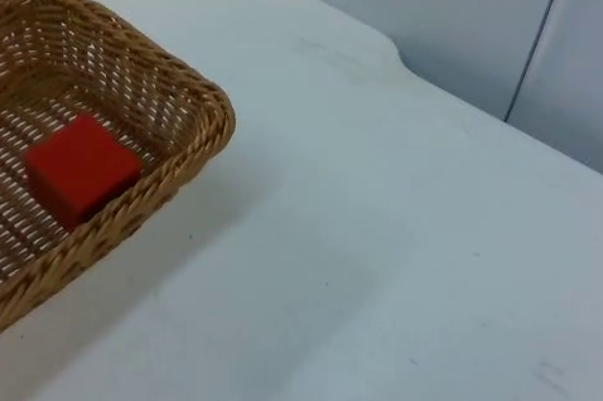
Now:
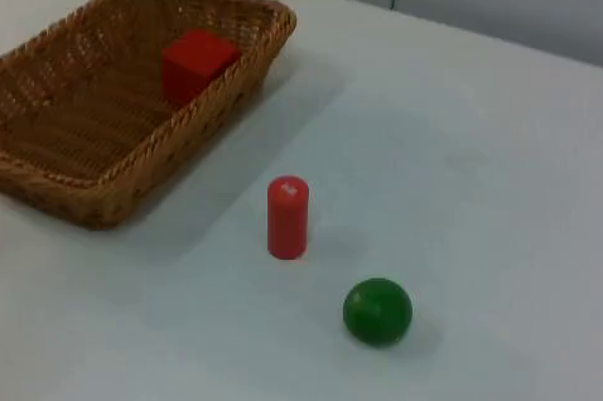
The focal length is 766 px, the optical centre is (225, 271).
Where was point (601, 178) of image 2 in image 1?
out of view
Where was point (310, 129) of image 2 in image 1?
[383, 292]
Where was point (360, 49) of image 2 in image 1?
[459, 181]
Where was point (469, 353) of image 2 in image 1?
out of view
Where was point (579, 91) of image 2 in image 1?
out of view
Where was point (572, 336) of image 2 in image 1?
out of view
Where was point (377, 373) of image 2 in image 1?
out of view
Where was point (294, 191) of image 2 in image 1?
out of view
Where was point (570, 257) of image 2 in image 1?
out of view
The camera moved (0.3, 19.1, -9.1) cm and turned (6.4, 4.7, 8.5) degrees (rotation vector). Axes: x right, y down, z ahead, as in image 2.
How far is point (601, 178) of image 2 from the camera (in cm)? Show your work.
In image 1: out of view, so can't triangulate
Depth by eye ≈ 61.1 cm
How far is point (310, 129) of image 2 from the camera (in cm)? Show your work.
In image 1: (383, 292)
Lens distortion: small
Corrected for the turn = (383, 292) rotated by (-6.4, -4.7, -8.5) degrees = (327, 358)
Disparity in y = 358 - 129 = 229 px
Pixels from centre = 358 - 271 = 87 px
Depth = (focal length · move down - pixels from centre · move ahead) / disparity = (766 · 19.1 - 87 · (-9.1)) / 229 = (14630.6 - (-791.7)) / 229 = 15422.3 / 229 = 67.3 cm
